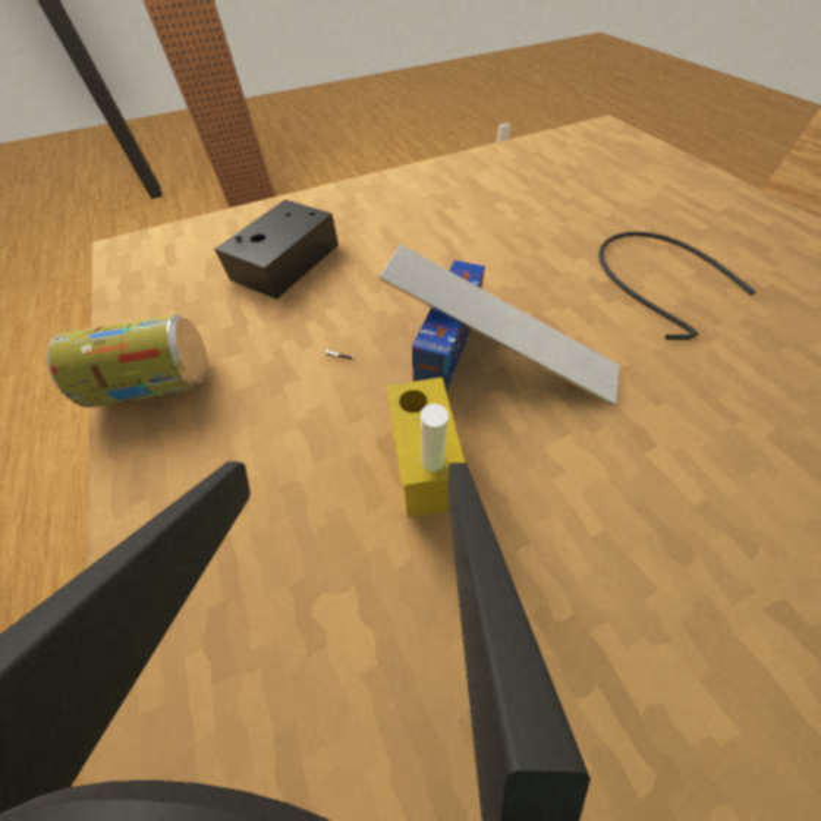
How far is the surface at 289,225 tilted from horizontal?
0 degrees
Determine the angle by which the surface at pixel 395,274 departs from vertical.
70 degrees
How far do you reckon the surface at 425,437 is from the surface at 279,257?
34.1 centimetres
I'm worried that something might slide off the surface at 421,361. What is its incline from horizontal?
90 degrees
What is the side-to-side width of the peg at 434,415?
1.6 centimetres
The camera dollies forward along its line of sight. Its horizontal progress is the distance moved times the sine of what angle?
34 degrees
